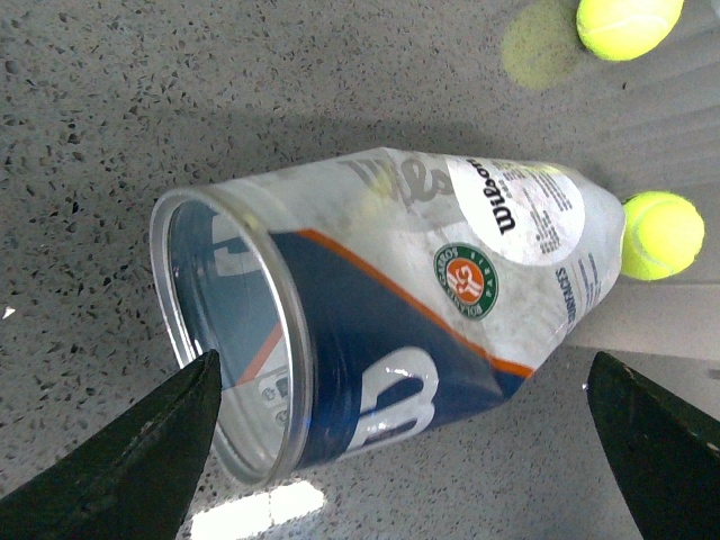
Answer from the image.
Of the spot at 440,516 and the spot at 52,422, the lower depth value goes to the spot at 52,422.
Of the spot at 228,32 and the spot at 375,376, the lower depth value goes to the spot at 375,376.
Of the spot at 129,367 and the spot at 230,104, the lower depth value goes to the spot at 129,367.
